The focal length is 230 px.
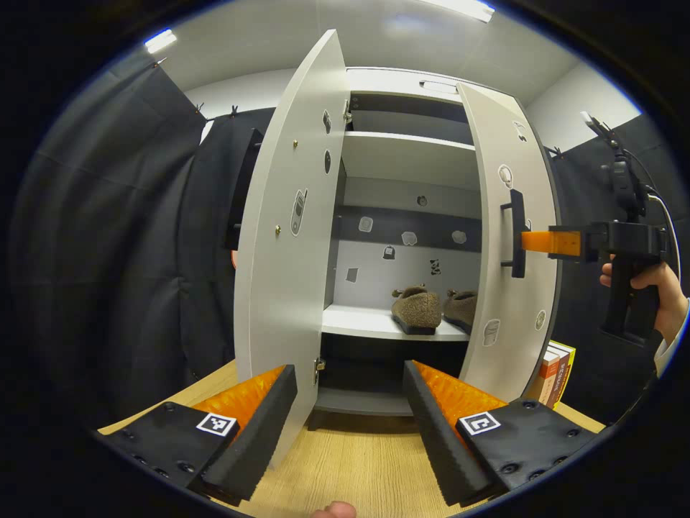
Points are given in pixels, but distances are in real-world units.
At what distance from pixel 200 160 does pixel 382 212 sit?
1.070 m

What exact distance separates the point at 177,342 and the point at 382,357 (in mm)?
1006

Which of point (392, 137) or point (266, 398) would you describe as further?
point (392, 137)

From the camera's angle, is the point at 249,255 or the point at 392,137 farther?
the point at 392,137

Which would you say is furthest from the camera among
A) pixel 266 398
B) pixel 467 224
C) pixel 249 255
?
pixel 467 224

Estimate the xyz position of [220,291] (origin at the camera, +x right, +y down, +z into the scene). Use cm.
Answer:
(-61.1, 17.5, 100.2)

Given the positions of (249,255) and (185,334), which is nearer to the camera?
(249,255)

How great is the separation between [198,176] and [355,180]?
89.6cm

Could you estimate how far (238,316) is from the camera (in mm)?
177

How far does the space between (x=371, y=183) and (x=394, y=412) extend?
32.26 inches

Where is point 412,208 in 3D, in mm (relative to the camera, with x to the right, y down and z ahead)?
(233, -198, 761)

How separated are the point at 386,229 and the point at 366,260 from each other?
0.461ft

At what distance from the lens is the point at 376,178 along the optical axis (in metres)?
0.761

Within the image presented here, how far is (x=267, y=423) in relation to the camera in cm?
8.3

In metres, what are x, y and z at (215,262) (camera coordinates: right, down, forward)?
(-0.631, 0.016, 1.001)

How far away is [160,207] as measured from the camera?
834 mm

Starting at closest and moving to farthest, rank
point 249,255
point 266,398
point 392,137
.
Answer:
point 266,398, point 249,255, point 392,137

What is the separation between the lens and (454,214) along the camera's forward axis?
75.1cm

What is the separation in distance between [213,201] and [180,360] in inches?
38.22

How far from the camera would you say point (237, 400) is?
9.1cm

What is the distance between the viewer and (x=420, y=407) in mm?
98

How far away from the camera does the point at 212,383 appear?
0.647 metres

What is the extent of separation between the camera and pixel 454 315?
47.8cm
